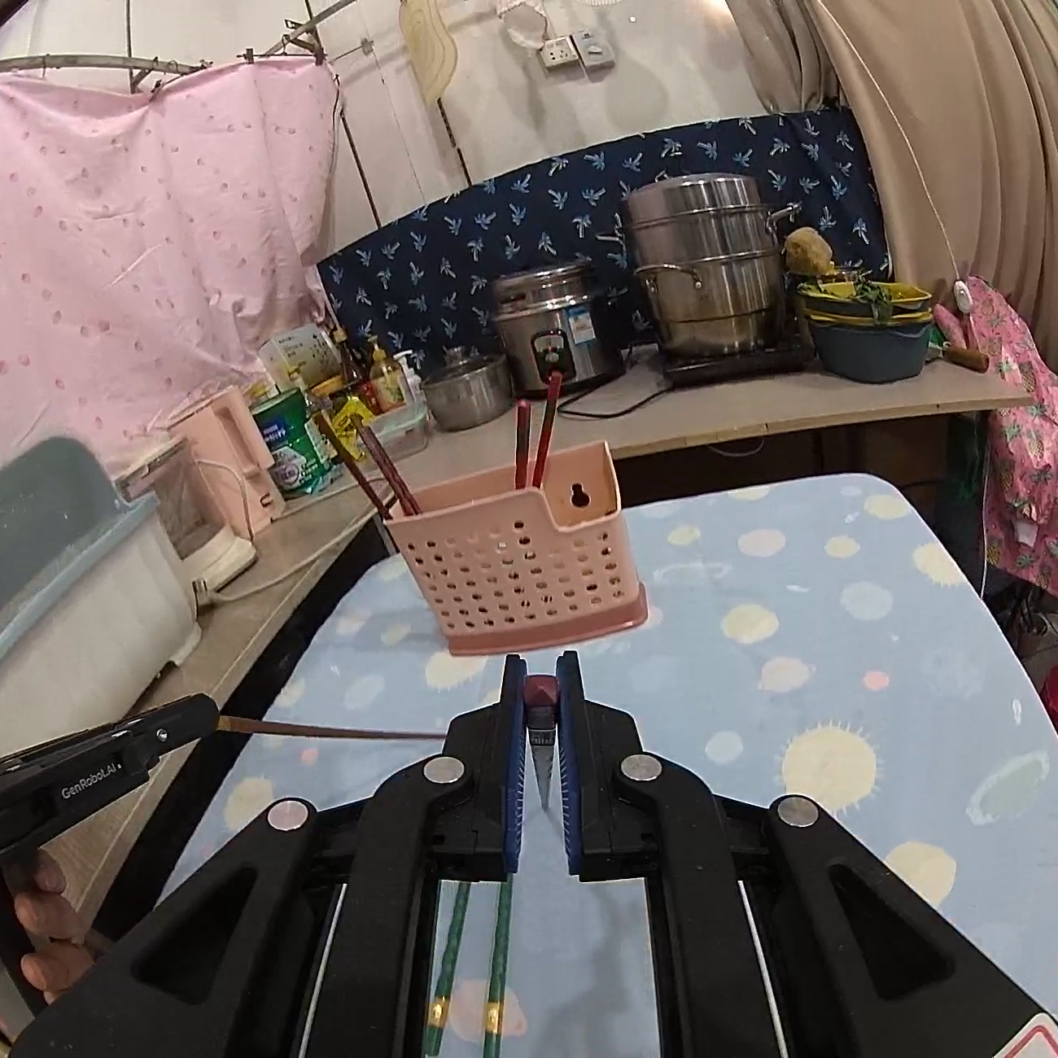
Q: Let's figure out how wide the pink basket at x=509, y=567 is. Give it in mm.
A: 180 mm
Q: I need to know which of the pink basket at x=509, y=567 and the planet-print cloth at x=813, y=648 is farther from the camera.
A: the pink basket
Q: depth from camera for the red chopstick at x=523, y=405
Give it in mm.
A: 313 mm
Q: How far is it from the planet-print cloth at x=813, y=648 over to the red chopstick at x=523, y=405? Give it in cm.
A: 26.8 cm
